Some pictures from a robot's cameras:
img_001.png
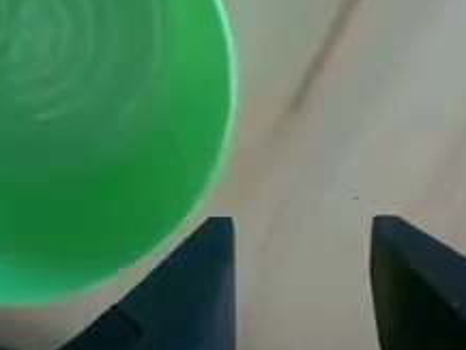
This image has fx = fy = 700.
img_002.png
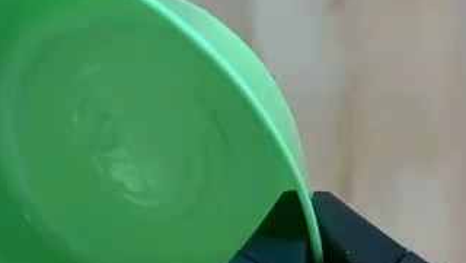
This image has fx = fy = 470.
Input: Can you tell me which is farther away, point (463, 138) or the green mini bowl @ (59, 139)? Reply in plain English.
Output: Point (463, 138) is further away.
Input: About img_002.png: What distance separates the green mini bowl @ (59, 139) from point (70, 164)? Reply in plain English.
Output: Roughly 0.8 cm.
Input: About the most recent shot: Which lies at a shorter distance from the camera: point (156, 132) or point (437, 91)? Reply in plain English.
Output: Point (156, 132) is closer.
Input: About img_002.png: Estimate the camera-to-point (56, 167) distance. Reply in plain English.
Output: Around 14.2 cm.
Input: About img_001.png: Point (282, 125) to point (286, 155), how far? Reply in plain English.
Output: I'd say 1.0 cm.
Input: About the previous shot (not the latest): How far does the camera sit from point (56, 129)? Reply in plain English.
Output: Somewhere near 20.3 cm.
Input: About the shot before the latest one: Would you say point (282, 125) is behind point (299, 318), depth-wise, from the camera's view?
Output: no
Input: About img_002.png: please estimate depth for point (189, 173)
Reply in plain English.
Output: The depth is 13.3 cm.
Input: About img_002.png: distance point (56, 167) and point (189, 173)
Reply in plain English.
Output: Around 4.0 cm, point to point.
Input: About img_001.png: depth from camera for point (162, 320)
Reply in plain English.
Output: About 7.2 cm from the camera.
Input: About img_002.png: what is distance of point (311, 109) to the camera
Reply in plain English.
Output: Approximately 22.4 cm.
